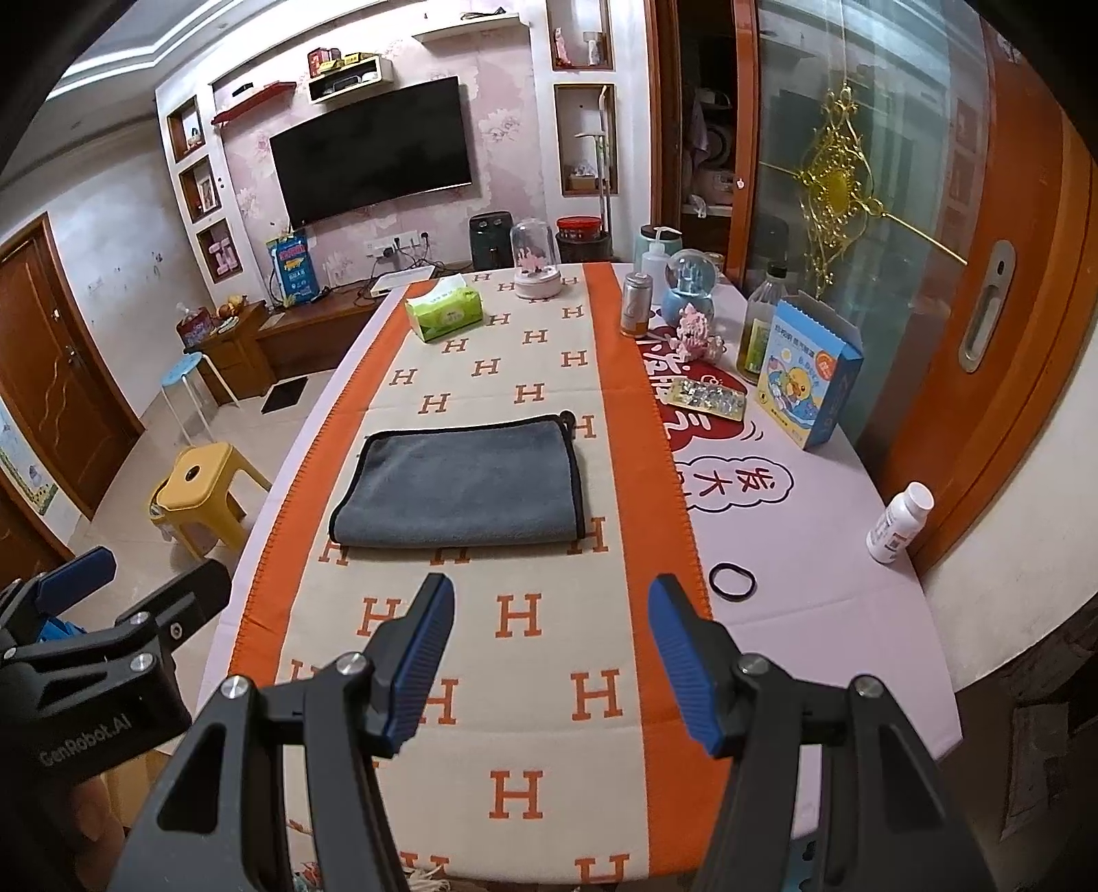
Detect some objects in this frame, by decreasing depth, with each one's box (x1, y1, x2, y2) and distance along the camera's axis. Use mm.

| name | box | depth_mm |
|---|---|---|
| blue cardboard box | [266, 233, 320, 308] | 1977 |
| black flat-screen television | [270, 78, 471, 228] | 1522 |
| yellow plastic stool | [152, 443, 271, 560] | 972 |
| glass dome ornament | [511, 218, 563, 299] | 840 |
| pink figurine | [517, 248, 544, 274] | 830 |
| green tissue pack | [404, 275, 483, 342] | 752 |
| blue snow globe | [661, 248, 719, 328] | 671 |
| silver drink can | [620, 272, 653, 338] | 657 |
| pink figurine | [669, 304, 726, 363] | 634 |
| glass bottle | [736, 262, 787, 384] | 533 |
| gray folded towel | [329, 412, 585, 549] | 489 |
| blue cardboard box | [755, 292, 863, 448] | 443 |
| white pill bottle | [866, 482, 935, 564] | 330 |

